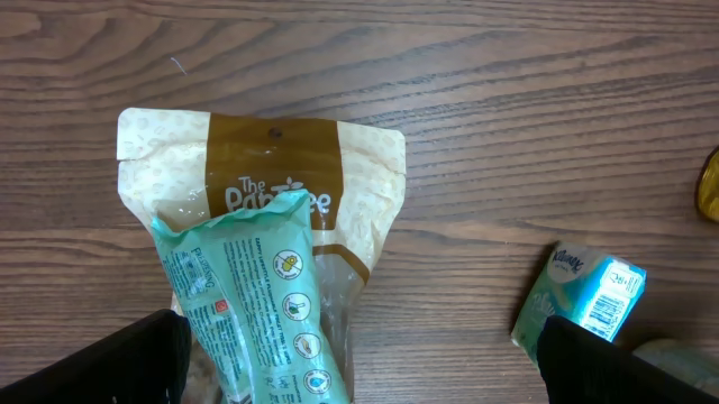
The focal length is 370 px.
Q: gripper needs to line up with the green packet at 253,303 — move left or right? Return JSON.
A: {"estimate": "left"}
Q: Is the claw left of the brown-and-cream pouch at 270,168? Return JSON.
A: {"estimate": false}
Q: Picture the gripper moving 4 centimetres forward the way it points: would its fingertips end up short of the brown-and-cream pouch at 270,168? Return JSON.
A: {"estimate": true}
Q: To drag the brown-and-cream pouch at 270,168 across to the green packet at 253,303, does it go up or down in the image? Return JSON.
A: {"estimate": "down"}
